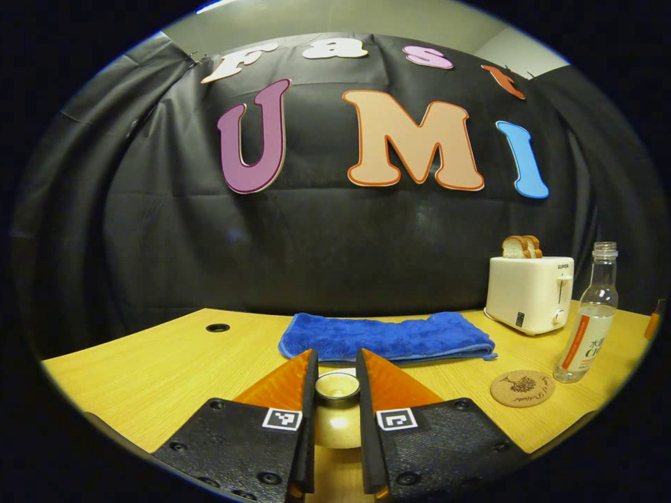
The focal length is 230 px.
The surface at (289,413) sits 0.063 metres from the camera.
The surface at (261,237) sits 0.526 metres from the camera.
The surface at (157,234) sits 0.481 metres from the camera.
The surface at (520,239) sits 0.336 metres from the camera.
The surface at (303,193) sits 0.498 metres from the camera.
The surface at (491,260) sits 0.444 metres from the camera.
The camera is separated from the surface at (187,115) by 0.502 metres.
